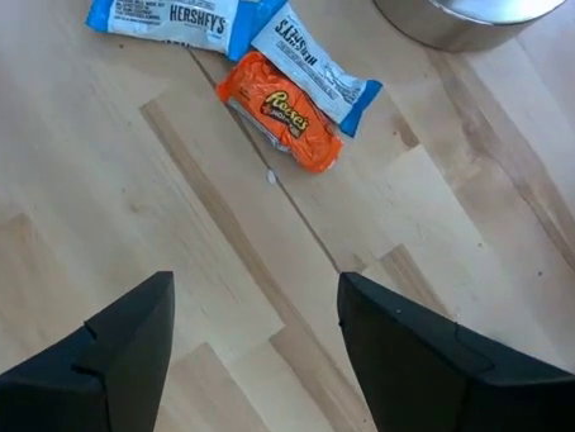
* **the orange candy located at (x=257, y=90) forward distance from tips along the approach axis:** 5.6 inches
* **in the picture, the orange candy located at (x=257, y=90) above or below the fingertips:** above
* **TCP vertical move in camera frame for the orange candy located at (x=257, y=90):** up
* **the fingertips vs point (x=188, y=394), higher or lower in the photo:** higher
